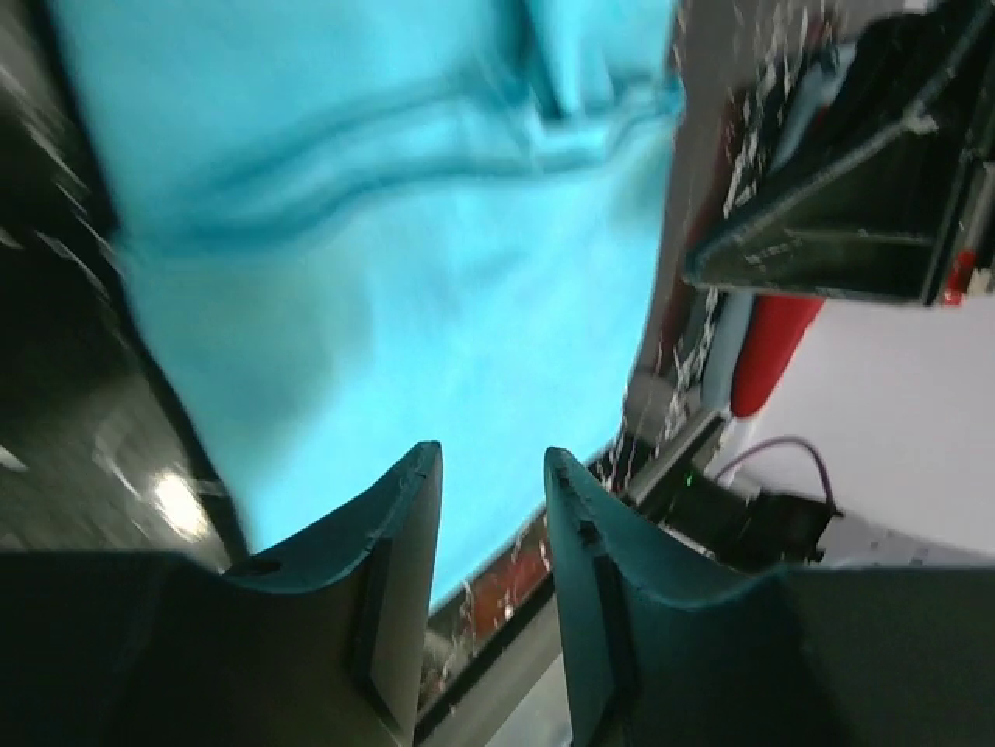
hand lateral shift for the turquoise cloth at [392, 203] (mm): 25 to the left
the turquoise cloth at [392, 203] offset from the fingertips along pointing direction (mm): 48
